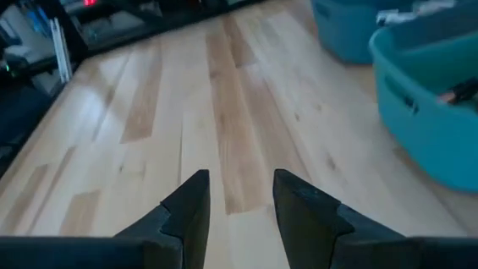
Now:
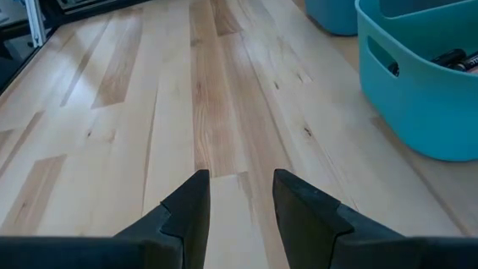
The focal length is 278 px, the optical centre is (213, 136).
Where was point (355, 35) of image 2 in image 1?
[370, 64]
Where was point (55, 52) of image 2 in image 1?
[81, 87]
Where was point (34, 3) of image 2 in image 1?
[61, 40]
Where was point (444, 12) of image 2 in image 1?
[456, 45]
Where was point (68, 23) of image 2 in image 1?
[90, 57]
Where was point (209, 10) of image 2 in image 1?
[225, 42]
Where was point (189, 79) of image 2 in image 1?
[212, 112]
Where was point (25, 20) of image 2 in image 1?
[53, 57]
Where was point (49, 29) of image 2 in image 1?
[74, 64]
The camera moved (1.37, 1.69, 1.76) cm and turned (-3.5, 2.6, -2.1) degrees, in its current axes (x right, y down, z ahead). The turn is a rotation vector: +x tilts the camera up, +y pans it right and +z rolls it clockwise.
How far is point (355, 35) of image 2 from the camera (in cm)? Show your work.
In image 1: (370, 64)
Lens distortion: small
Corrected for the turn = (370, 64) rotated by (3.5, -2.6, 2.1) degrees = (359, 53)
Shift in y = 53 − 35 = 18 px
Pixels from centre = 53 − 136 = -83 px
Depth = (focal length × move down − pixels from centre × move ahead) ÷ shift = (278 × 1.69 − (-83) × 1.76) ÷ 18 = (469.82 − (-146.08)) ÷ 18 = 615.9 ÷ 18 = 34.2 cm
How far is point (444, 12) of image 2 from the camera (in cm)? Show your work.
In image 1: (456, 45)
Lens distortion: small
Corrected for the turn = (456, 45) rotated by (3.5, -2.6, 2.1) degrees = (443, 38)
Shift in y = 38 − 12 = 26 px
Pixels from centre = 38 − 136 = -98 px
Depth = (focal length × move down − pixels from centre × move ahead) ÷ shift = (278 × 1.69 − (-98) × 1.76) ÷ 26 = (469.82 − (-172.48)) ÷ 26 = 642.3 ÷ 26 = 24.7 cm
